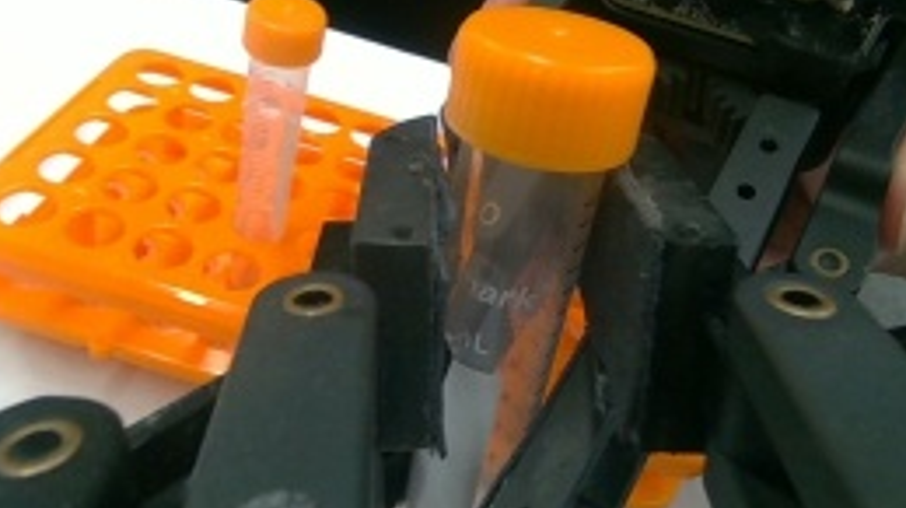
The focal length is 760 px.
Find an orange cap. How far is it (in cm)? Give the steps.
Pixel: (550, 68)
Endpoints: (452, 69), (644, 108)
Apparent span = sqrt((644 - 452)**2 + (108 - 69)**2) = 196 px
True span ~ 2.1 cm
Depth = focal length * true span / apparent span = 760 * 2.1 / 196 = 8.1 cm
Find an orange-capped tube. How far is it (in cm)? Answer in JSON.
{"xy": [285, 12], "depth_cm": 19.5}
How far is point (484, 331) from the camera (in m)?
0.088
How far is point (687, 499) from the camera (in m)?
0.259
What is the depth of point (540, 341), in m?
0.090
